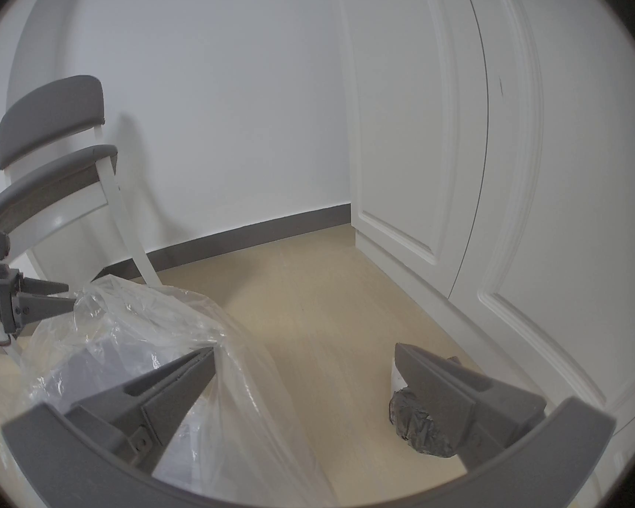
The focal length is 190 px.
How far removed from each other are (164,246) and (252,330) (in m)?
0.55

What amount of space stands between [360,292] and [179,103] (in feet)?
2.73

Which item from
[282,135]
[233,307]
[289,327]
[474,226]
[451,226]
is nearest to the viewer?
[474,226]

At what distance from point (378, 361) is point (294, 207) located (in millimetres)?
620

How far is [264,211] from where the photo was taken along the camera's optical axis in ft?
2.38

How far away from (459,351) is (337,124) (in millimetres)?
806

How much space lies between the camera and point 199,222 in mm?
652

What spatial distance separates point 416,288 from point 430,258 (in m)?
0.10

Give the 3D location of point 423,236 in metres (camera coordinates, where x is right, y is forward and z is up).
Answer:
(0.212, 0.359, 0.034)

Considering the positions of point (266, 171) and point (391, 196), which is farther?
point (266, 171)

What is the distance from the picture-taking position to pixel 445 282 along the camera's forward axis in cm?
32.6

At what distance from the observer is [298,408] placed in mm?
264

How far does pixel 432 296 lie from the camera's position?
37.9 cm

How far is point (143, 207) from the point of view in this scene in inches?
21.27

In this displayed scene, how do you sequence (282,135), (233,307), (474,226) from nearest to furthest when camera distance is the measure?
(474,226) → (233,307) → (282,135)

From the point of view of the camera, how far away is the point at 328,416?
25.1 centimetres

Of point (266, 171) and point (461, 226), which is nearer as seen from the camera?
point (461, 226)

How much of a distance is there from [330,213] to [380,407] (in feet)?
2.35

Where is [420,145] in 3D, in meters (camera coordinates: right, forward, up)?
(0.187, 0.296, 0.193)

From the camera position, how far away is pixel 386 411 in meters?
0.25

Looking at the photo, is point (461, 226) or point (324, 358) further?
point (324, 358)

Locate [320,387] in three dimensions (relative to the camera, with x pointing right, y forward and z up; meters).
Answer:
(0.008, 0.295, -0.234)

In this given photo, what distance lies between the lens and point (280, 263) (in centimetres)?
64.4
